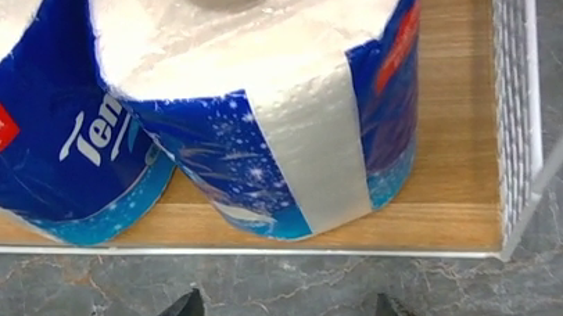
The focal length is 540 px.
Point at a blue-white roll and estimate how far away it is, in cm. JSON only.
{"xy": [258, 22], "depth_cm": 14.6}
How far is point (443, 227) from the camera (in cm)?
23.4
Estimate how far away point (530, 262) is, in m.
0.23
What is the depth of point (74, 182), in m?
0.21
